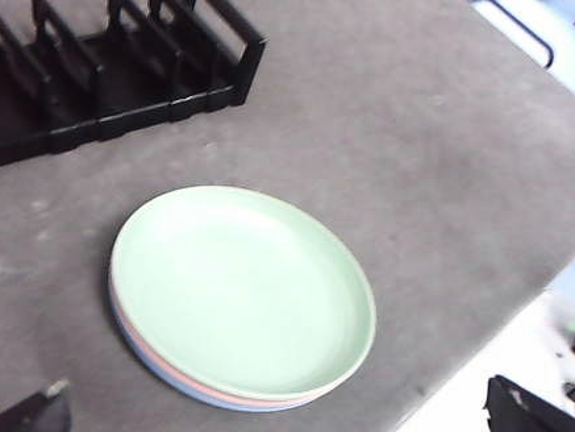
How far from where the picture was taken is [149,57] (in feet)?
1.95

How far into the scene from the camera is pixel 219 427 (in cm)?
40.6

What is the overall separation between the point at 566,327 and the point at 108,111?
0.49 metres

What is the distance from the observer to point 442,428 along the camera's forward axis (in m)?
0.47

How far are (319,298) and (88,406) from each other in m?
0.20

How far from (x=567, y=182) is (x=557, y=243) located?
127mm

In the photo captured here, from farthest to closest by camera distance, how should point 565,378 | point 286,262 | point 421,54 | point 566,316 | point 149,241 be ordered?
point 421,54 → point 566,316 → point 565,378 → point 286,262 → point 149,241

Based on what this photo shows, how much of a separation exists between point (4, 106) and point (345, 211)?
1.049ft

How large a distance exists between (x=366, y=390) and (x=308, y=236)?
0.461 ft

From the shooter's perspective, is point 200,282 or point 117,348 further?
point 200,282

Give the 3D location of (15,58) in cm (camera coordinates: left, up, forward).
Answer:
(22.5, 13.0, 50.3)

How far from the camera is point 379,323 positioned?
20.34 inches

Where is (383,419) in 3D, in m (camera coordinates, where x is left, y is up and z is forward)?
(-0.074, -0.157, 0.454)

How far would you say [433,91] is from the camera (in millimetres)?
795

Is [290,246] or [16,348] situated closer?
[16,348]

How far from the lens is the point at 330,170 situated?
2.046ft

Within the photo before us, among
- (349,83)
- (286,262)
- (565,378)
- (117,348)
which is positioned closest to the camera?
(117,348)

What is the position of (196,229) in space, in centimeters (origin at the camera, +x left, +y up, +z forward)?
(7.6, -1.2, 49.9)

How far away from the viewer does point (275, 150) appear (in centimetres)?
61.3

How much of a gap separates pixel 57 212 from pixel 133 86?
0.565 ft

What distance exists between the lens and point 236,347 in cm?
44.2

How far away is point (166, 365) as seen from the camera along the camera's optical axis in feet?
1.29
